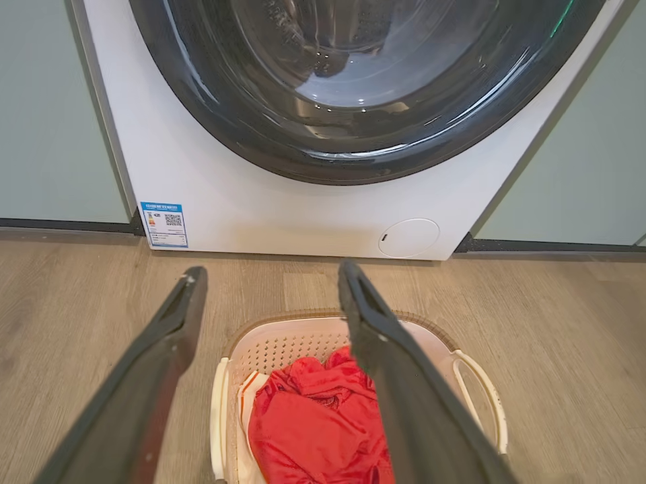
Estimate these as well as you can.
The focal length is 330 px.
How far does the camera sit from the basket at (284,343)?
around 44.1 cm
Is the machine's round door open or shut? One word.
Shut
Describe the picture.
A gripper's two dark fingers reach over a pink basket holding red fabric, on a wood-look floor in front of a white front-loading washing machine.
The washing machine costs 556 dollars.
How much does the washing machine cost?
The washing machine costs 556 dollars.
So is the point at (271,306) further from the camera than 80 cm, would you say?
no
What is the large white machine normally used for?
Washing clothes
At what distance from the camera does the point at (601,329) appear?
around 72.1 cm
